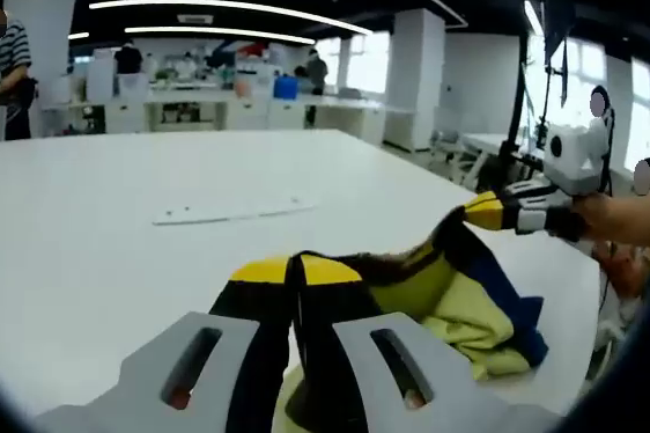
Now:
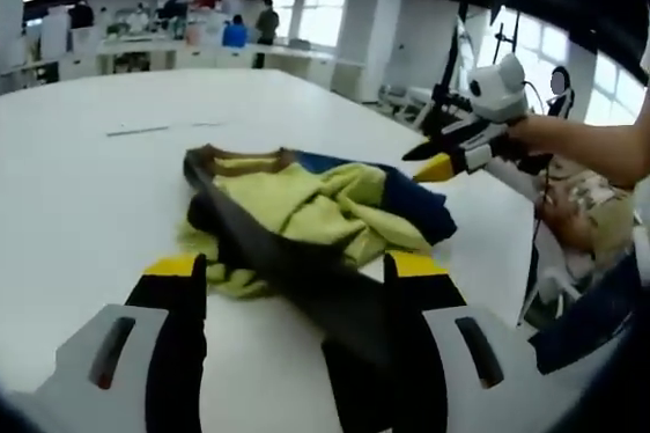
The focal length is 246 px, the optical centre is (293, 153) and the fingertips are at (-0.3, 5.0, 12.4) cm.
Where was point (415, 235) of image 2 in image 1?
[514, 354]
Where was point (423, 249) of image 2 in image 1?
[523, 371]
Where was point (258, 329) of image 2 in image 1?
out of view
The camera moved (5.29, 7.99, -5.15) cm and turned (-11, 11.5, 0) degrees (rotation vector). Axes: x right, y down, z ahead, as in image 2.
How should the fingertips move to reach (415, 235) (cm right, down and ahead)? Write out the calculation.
Same point in image 1: (514, 354)
Lens distortion: too large to triangulate
Depth by eye ≈ 21.0 cm
Right of the camera ≈ 11.9 cm
Down from the camera ≈ 8.0 cm
From the fingertips = (right, down, depth) - fingertips = (11.9, 8.0, 21.0) - (-0.3, 5.0, 12.4) = (12.2, 3.0, 8.6) cm
Between the fingers? no
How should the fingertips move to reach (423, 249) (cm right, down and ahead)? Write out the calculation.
Same point in image 1: (523, 371)
Lens distortion: too large to triangulate
Depth by eye ≈ 22.1 cm
Right of the camera ≈ 13.9 cm
Down from the camera ≈ 10.2 cm
From the fingertips = (right, down, depth) - fingertips = (13.9, 10.2, 22.1) - (-0.3, 5.0, 12.4) = (14.2, 5.2, 9.7) cm
Between the fingers? no
